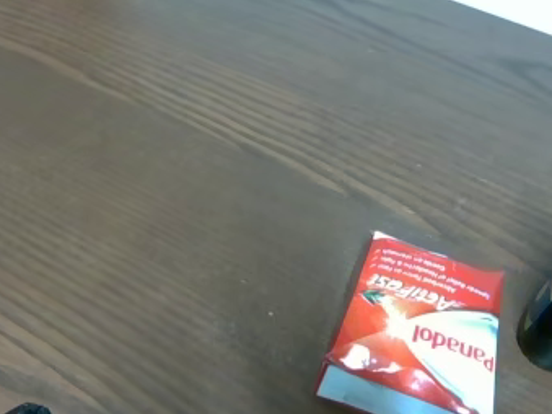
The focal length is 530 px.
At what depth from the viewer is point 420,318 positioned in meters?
0.228

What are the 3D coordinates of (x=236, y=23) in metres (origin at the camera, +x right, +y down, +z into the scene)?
(-0.033, -0.157, 0.468)

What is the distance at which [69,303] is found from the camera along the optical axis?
253mm

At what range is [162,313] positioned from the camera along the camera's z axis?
0.837 feet

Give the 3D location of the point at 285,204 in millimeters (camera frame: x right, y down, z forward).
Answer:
(6, -1, 319)

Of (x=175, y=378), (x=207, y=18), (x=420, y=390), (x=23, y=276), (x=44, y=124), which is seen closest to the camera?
(x=420, y=390)

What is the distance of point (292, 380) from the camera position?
238 mm

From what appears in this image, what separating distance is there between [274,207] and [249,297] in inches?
2.63

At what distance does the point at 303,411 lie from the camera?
22.8 cm

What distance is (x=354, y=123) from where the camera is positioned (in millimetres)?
387

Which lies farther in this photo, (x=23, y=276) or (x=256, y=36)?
(x=256, y=36)

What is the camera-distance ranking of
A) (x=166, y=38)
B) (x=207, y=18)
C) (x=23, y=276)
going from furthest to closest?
(x=207, y=18), (x=166, y=38), (x=23, y=276)

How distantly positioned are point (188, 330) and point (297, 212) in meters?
0.101

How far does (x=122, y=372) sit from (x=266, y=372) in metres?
0.064

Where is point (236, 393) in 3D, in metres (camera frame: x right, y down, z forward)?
(-0.017, 0.083, 0.231)

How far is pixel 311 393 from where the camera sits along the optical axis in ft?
0.769

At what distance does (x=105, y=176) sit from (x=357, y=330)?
0.585 ft

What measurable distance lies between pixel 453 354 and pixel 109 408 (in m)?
0.147

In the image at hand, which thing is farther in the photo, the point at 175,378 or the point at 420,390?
the point at 175,378

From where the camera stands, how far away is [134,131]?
1.147ft

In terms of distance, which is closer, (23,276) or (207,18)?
(23,276)

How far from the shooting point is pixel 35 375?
22.6 centimetres

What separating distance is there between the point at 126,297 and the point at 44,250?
0.052 meters
